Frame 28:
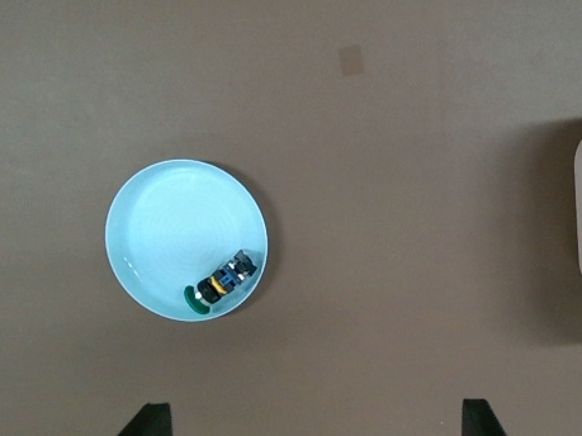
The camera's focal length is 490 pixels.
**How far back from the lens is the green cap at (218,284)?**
approx. 0.53 meters

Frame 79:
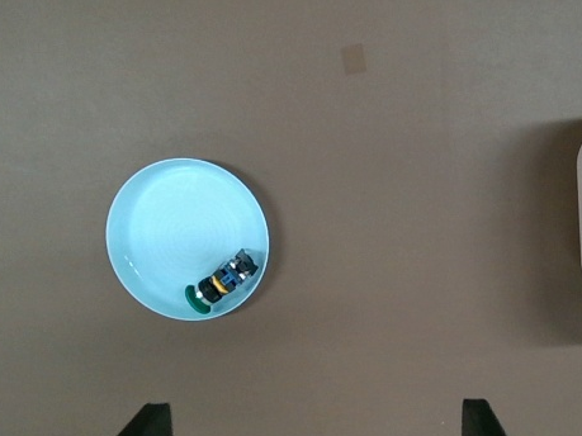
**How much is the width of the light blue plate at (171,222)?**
approx. 0.19 meters

